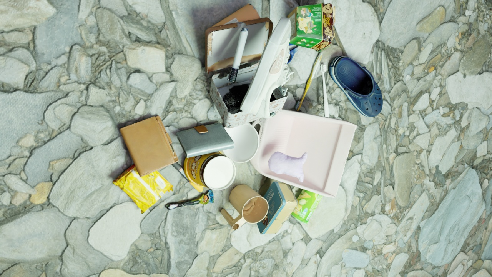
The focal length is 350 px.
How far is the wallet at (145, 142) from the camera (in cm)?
88.8
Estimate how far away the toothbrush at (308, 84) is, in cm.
107.0
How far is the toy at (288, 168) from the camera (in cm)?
99.0
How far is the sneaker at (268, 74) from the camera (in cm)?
82.6
